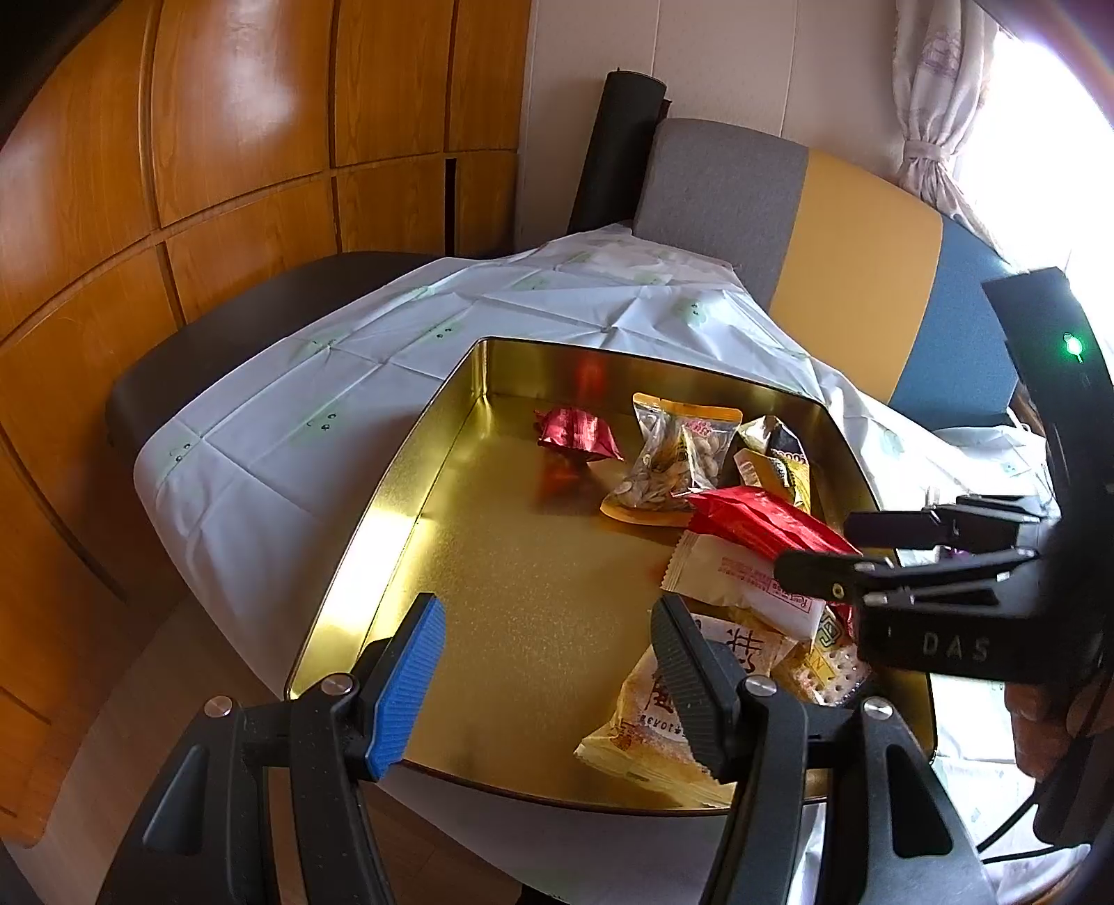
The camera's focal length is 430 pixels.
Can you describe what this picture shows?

Two black grippers are at a shiny gold tray holding several wrapped snacks, set on a white cloth in a room with wooden panels and a striped cushioned backrest.

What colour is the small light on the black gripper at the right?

Green

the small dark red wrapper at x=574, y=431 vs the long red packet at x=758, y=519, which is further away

small dark red wrapper

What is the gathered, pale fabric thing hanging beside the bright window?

A curtain

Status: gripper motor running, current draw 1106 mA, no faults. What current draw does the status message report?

1106 mA

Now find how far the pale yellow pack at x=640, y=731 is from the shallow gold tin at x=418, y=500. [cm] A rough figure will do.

17

